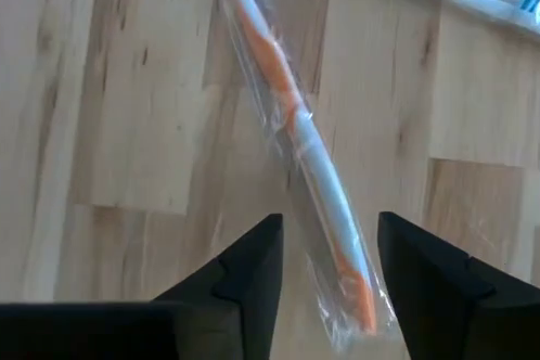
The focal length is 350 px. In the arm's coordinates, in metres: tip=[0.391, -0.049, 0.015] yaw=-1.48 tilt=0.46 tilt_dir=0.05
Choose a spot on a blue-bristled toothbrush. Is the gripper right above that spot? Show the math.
Blue-bristled toothbrush: pixel (513, 1)
Going straight down, the gripper lands at: (330, 220)
Error right in the picture ≈ 0.069 m
Error up in the picture ≈ 0.082 m
Picture right, in the arm's axes = (cos(yaw), sin(yaw)) = (cos(-1.48), sin(-1.48)) = (0.091, -0.996)
Picture up, in the arm's axes = (-sin(yaw), cos(yaw)) = (0.996, 0.091)
Move = error right * picture right + error up * picture up = 0.069 * (0.091, -0.996) + 0.082 * (0.996, 0.091) = (0.088, -0.061) m
Goal = tip + move = (0.391, -0.049) + (0.088, -0.061) = (0.479, -0.110) m
Length of the move = sqrt(0.088^2 + (-0.061)^2) = 0.107 m
Lined up (within 0.02 m)? 0.107 >= 0.02, so no
